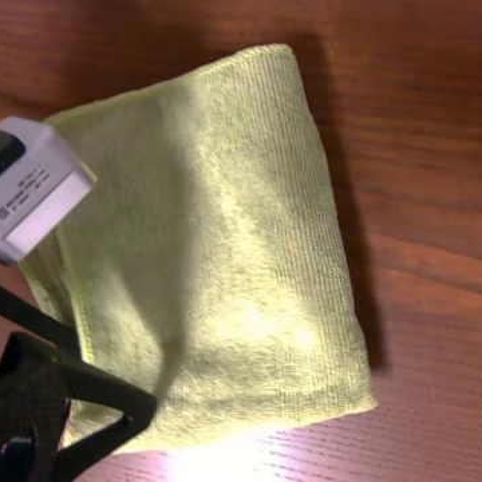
Is the cloth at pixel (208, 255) left or right of the robot hand? -> left
